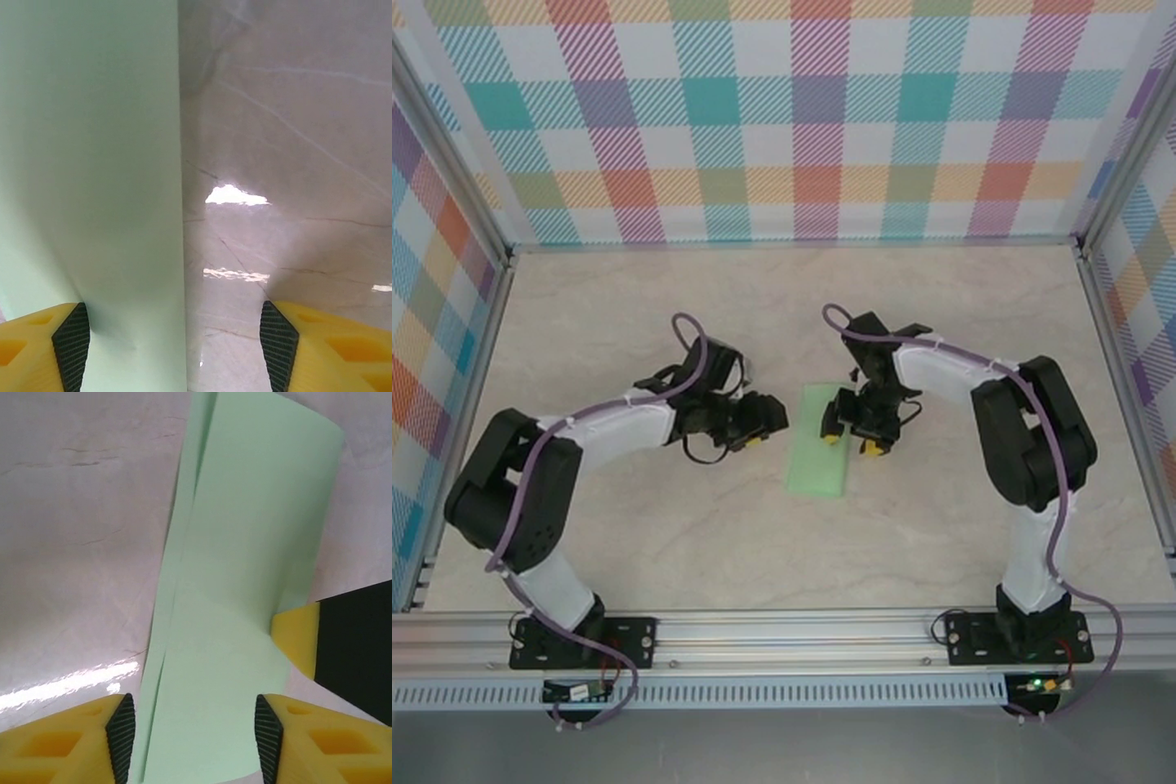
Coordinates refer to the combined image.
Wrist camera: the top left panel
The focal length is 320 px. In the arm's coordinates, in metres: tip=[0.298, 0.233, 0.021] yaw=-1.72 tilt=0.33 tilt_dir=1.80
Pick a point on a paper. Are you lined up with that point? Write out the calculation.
Paper: pixel (58, 163)
Going straight down, the gripper lands at: (180, 299)
Error right in the picture ≈ -0.031 m
Error up in the picture ≈ 0.044 m
Picture right, in the arm's axes = (cos(yaw), sin(yaw)) = (cos(-1.72), sin(-1.72)) = (-0.149, -0.989)
Picture up, in the arm's axes = (-sin(yaw), cos(yaw)) = (0.989, -0.149)
Move = error right × picture right + error up × picture up = -0.031 × (-0.149, -0.989) + 0.044 × (0.989, -0.149) = (0.048, 0.024) m
New position = tip + move = (0.298, 0.233) + (0.048, 0.024) = (0.346, 0.257) m
Distance to move = √(0.048² + 0.024²) = 0.054 m
Lined up (within 0.02 m)? 0.054 ≥ 0.02, so no
